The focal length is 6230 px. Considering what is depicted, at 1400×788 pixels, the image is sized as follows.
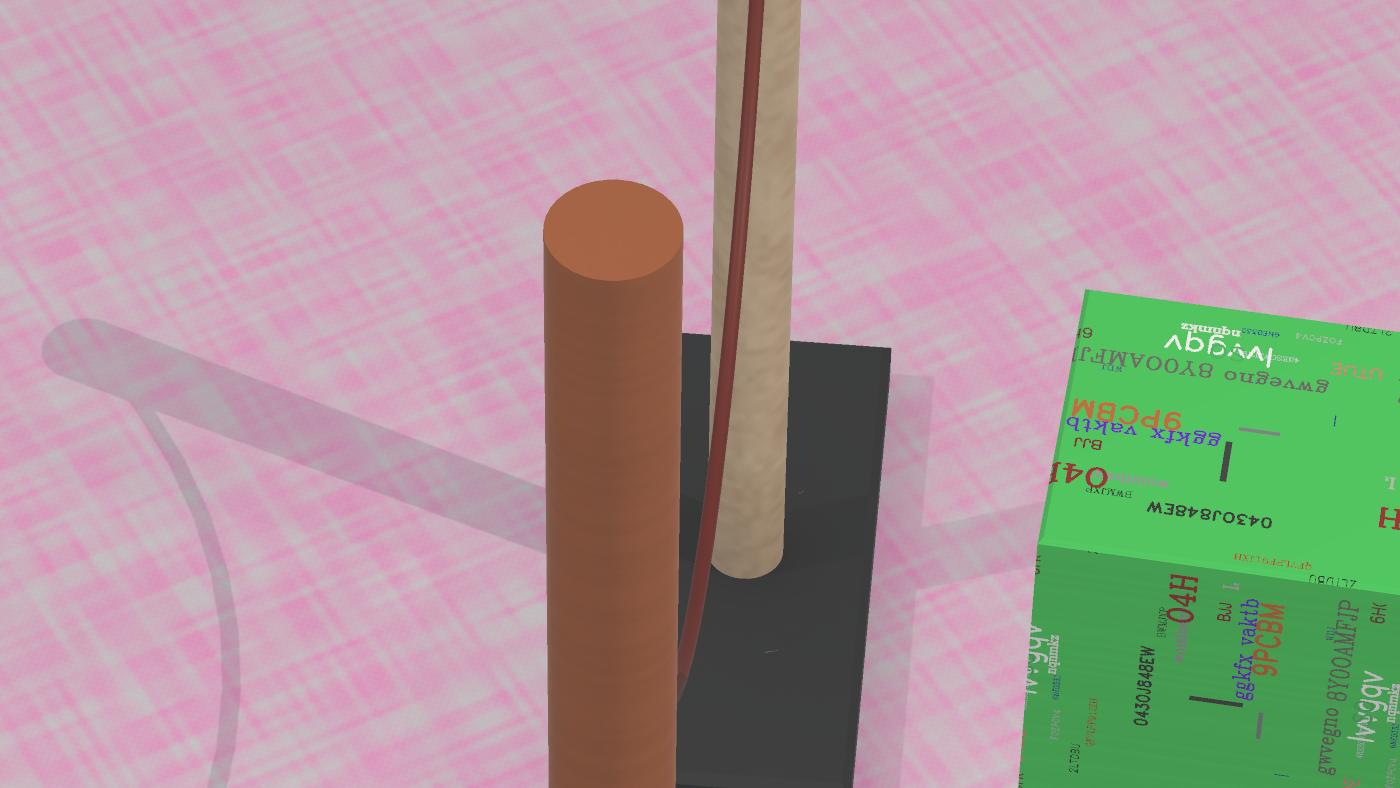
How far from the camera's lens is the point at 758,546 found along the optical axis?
4.366 feet

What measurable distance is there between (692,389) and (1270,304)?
13.9 cm

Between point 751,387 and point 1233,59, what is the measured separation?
22.4 cm

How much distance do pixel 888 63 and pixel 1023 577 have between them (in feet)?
0.529

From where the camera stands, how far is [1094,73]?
146.5cm

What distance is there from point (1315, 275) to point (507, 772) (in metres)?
0.234

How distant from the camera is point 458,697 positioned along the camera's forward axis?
1334 millimetres

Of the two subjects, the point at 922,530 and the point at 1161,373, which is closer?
the point at 1161,373

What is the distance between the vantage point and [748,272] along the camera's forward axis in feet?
4.158

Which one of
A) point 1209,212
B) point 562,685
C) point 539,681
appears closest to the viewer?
point 562,685

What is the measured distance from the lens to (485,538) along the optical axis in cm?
136.5

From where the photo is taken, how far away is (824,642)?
1326 mm

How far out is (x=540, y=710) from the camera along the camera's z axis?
4.370ft

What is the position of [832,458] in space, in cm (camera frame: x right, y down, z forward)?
(2.9, 1.4, 136.2)

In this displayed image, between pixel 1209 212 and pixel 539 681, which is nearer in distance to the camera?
pixel 539 681

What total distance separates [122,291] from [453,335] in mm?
77

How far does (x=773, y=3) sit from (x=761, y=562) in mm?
167

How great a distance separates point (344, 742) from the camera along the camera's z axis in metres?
1.325

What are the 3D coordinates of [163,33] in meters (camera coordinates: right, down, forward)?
(-0.127, -0.085, 1.470)

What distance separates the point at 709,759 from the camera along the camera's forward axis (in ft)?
4.279

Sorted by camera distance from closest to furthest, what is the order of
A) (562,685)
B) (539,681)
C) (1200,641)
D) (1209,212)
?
(562,685) < (1200,641) < (539,681) < (1209,212)

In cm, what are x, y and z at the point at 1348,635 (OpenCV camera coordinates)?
(10.0, 3.7, 96.0)
